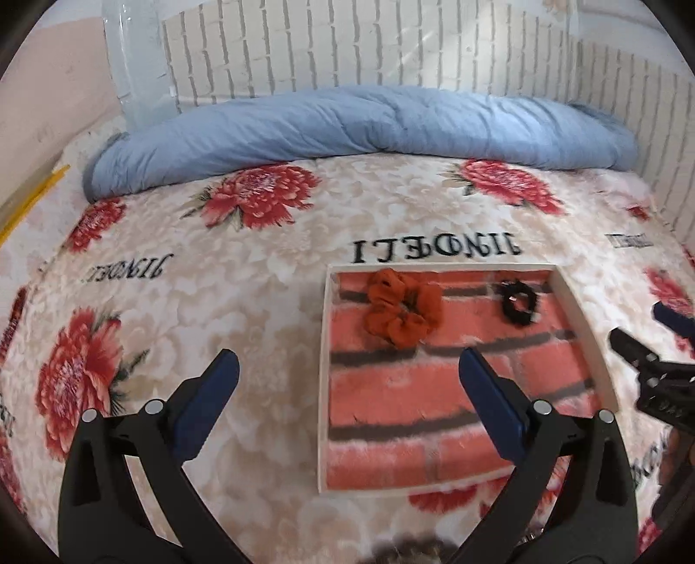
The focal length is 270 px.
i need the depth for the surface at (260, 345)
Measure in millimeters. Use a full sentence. From the viewpoint of this photo, the surface at (260, 345) is 276 millimeters away.
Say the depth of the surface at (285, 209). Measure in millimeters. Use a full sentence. The z-distance from the camera to the surface at (285, 209) is 468 millimeters.
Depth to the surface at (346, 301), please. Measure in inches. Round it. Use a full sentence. Measured from the camera, the surface at (346, 301) is 12 inches away.
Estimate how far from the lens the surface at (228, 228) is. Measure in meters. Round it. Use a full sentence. The z-distance from the camera to the surface at (228, 228) is 0.43 meters.
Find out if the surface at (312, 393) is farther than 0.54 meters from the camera No.
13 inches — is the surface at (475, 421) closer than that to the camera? Yes.
